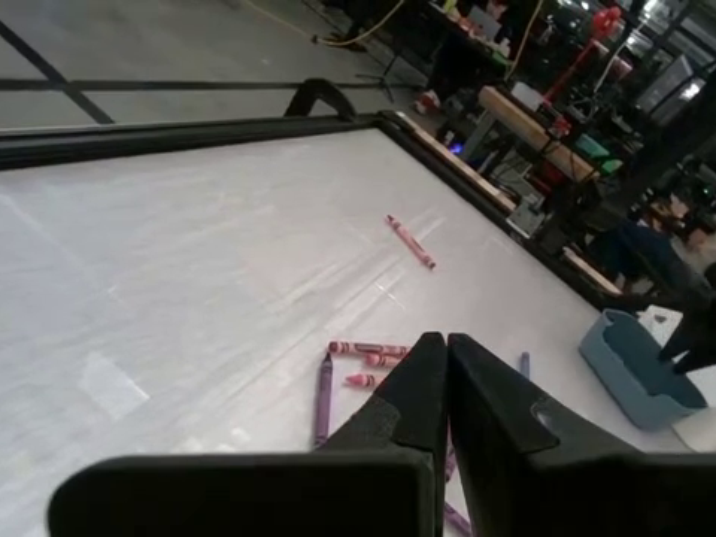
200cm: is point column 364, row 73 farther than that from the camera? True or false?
True
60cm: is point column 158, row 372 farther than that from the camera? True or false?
False
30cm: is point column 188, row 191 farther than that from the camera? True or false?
True
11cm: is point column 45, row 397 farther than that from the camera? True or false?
True
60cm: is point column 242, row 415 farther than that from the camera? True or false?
False
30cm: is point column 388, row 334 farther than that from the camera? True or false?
True
